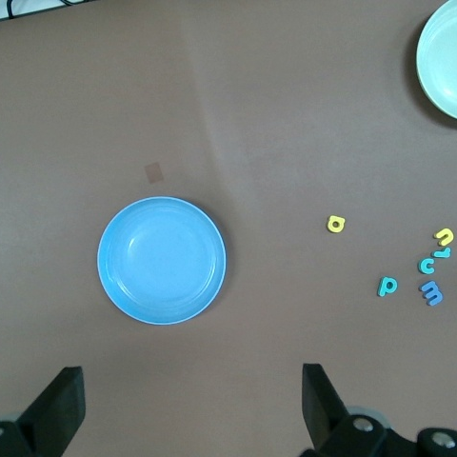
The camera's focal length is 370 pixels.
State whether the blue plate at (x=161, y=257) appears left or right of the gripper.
left
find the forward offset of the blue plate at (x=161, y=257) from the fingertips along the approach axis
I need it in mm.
around 421 millimetres
